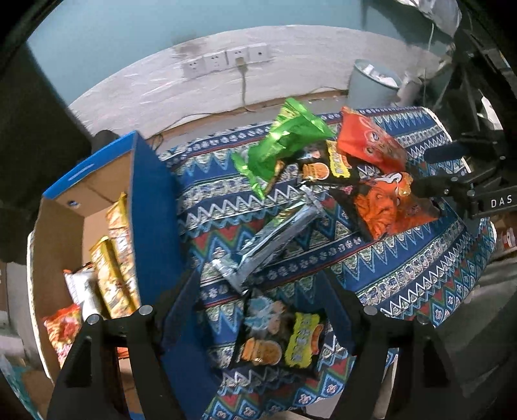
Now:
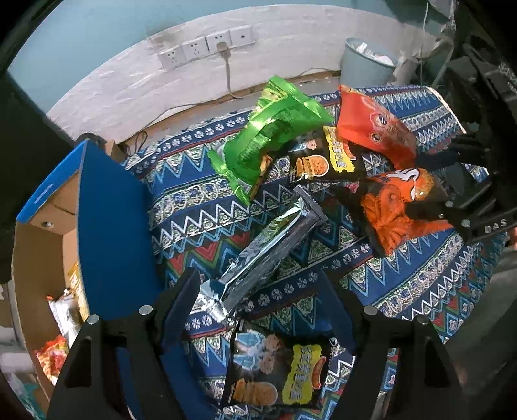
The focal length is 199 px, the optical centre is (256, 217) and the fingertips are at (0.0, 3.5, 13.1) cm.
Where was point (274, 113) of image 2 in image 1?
[288, 127]
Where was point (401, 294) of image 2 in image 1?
[389, 282]
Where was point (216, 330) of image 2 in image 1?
[230, 298]
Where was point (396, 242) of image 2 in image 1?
[381, 230]
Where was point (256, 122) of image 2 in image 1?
[275, 133]
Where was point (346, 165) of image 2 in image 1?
[343, 172]
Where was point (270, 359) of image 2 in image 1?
[277, 320]
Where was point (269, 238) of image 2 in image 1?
[278, 225]
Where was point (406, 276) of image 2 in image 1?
[393, 267]
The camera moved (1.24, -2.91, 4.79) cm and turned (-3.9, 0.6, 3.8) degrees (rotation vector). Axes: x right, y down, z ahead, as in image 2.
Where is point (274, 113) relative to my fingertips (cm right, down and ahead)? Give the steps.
In image 1: (288, 127)
Lens distortion: too large to triangulate
Estimated depth ≈ 15.7 cm
Right of the camera ≈ 1.5 cm
Down from the camera ≈ -9.2 cm
Offset = (right, down, depth) - fingertips = (1.5, -9.2, 15.7) - (0.0, 3.5, 13.1) = (1.5, -12.7, 2.6) cm
Between the fingers? no
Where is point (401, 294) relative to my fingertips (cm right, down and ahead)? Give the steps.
In image 1: (389, 282)
Lens distortion: too large to triangulate
Estimated depth ≈ 17.5 cm
Right of the camera ≈ 17.1 cm
Down from the camera ≈ 9.0 cm
Offset = (right, down, depth) - fingertips = (17.1, 9.0, 17.5) - (0.0, 3.5, 13.1) = (17.1, 5.5, 4.4) cm
Between the fingers? no
